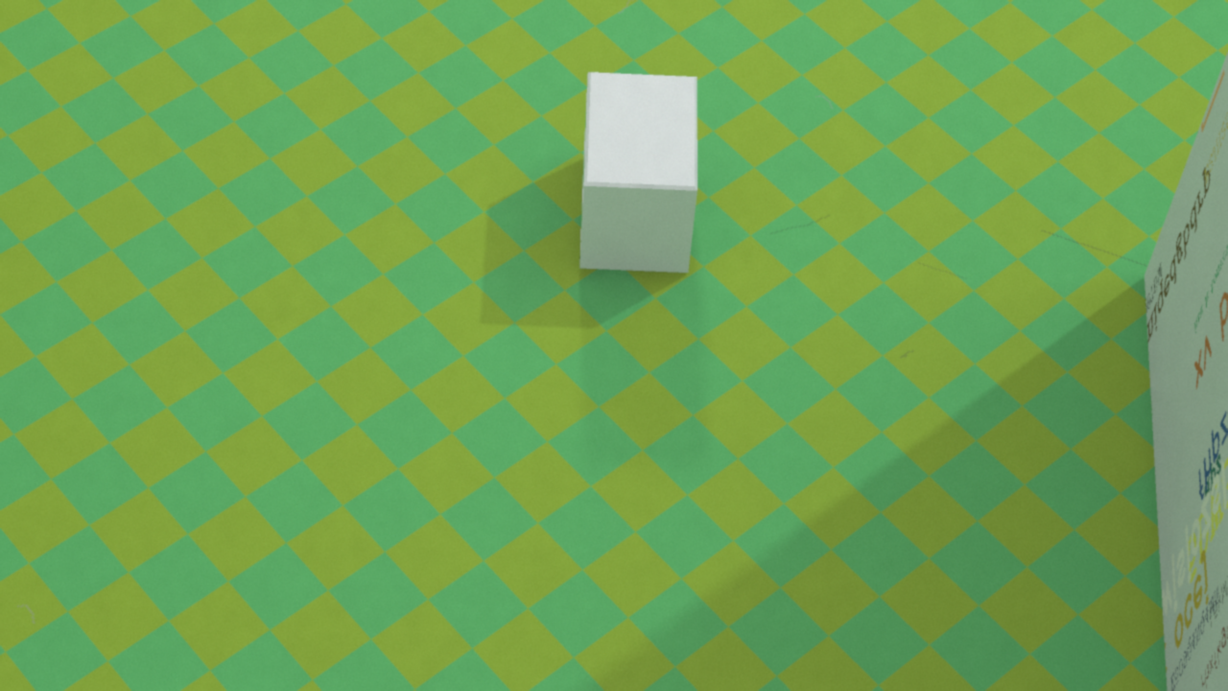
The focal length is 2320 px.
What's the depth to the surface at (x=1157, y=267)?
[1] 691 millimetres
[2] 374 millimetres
1
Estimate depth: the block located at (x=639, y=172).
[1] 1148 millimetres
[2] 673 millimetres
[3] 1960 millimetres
2
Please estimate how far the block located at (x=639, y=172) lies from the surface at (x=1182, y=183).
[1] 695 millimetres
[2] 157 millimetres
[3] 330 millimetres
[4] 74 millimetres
2
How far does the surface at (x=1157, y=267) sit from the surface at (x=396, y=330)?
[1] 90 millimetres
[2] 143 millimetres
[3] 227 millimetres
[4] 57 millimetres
3
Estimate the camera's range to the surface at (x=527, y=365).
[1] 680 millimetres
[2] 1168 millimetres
1
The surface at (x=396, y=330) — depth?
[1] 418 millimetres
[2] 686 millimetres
2
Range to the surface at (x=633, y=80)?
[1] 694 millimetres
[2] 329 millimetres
1
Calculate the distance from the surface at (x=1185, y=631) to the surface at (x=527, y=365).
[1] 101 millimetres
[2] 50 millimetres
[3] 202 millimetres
3
